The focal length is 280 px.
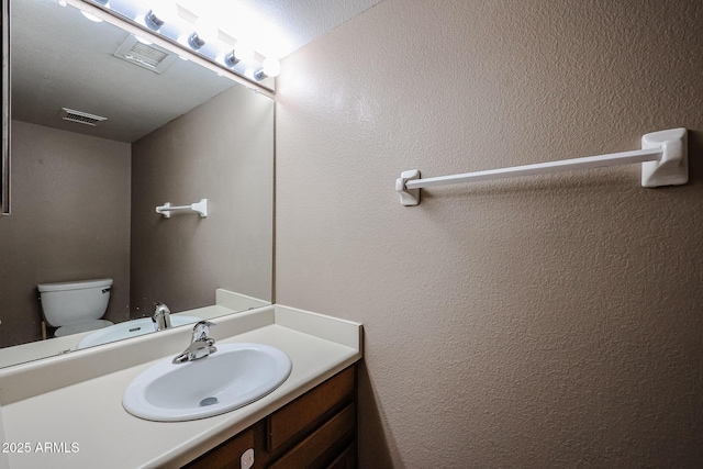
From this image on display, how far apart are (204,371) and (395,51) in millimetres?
1334

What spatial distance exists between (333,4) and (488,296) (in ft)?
3.83

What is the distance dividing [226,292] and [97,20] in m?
1.08

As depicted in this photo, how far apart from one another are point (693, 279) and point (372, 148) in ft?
2.98

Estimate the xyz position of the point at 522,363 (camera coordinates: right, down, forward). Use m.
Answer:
(0.48, 0.36, 0.79)

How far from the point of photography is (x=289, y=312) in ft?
4.35

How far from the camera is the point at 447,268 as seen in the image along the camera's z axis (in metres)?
0.91

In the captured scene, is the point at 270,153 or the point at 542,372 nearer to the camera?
the point at 542,372

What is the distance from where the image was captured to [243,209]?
1.38m

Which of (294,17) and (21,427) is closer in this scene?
(21,427)

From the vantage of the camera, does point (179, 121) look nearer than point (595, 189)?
No

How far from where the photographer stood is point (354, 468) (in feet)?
3.65

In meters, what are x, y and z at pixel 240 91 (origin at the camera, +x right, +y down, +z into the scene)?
(-0.53, -0.68, 1.35)

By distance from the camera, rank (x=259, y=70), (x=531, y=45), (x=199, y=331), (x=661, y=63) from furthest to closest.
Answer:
(x=259, y=70), (x=199, y=331), (x=531, y=45), (x=661, y=63)

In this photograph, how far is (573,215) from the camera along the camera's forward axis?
0.72 metres

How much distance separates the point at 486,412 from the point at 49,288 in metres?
1.38

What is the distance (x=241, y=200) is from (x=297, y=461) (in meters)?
1.06

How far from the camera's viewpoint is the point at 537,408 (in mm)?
769

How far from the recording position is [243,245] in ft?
4.51

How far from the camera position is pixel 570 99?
28.6 inches

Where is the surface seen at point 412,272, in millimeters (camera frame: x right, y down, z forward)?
(212, 134, 985)

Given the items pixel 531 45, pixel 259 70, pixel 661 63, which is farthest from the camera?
pixel 259 70

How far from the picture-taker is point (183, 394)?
933 millimetres
